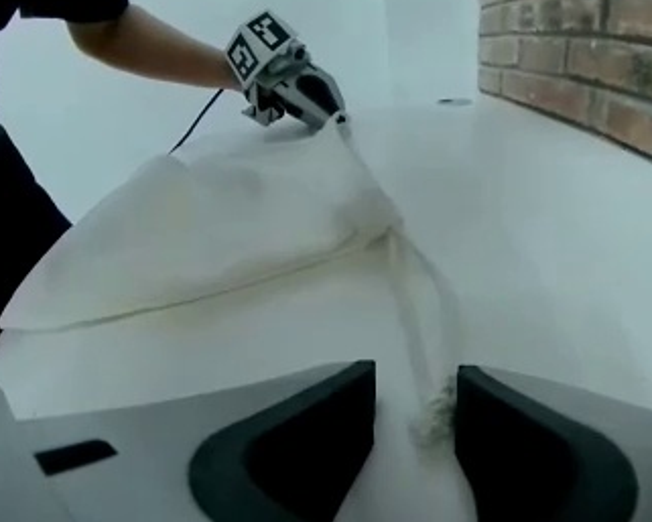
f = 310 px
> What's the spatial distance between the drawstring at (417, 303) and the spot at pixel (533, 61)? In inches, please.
19 inches.
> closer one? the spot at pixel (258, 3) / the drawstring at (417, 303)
The drawstring at (417, 303).
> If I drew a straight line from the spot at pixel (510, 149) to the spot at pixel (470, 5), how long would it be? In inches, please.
18 inches.
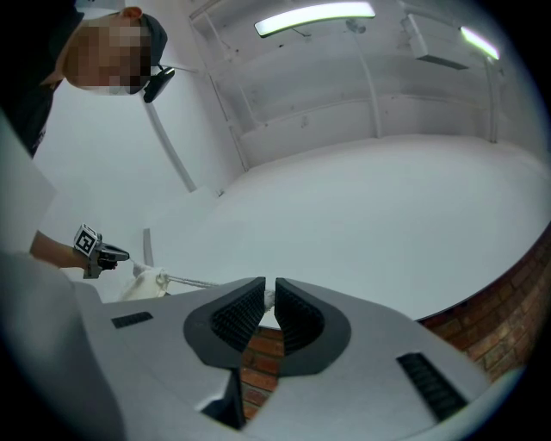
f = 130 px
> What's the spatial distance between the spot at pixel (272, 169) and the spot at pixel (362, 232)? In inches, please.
46 inches.
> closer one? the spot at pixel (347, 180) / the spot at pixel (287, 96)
The spot at pixel (347, 180).
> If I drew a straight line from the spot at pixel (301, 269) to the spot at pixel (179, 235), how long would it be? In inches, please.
30 inches.
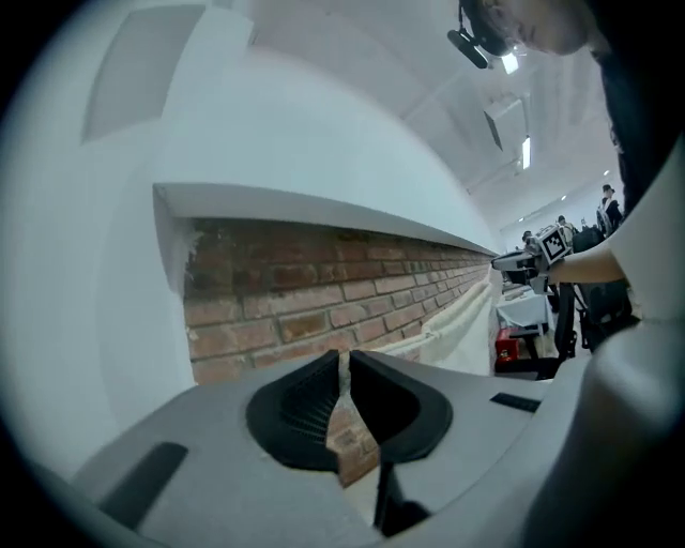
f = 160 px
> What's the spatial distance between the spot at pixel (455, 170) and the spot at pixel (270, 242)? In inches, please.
142 inches.
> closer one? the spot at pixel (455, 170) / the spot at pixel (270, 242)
The spot at pixel (270, 242).
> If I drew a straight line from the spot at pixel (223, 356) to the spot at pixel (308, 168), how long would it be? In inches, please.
17 inches.
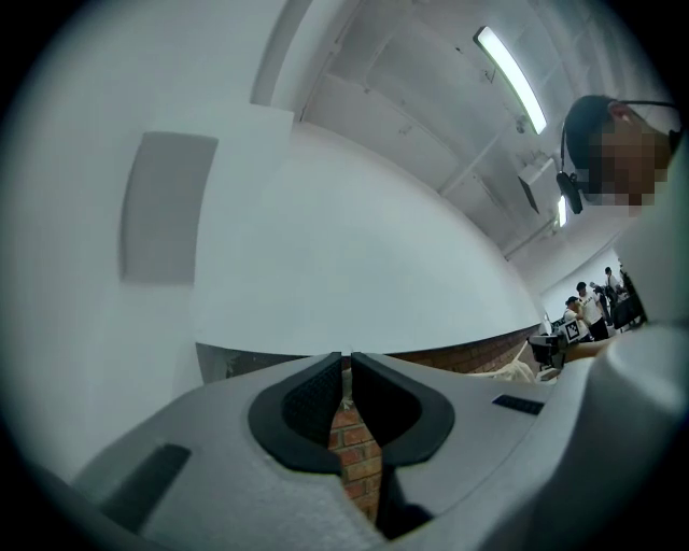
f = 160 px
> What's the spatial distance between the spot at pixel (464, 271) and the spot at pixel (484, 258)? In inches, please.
32 inches.
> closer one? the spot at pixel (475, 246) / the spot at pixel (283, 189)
The spot at pixel (283, 189).
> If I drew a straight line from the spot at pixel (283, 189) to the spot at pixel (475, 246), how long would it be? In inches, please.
67 inches.
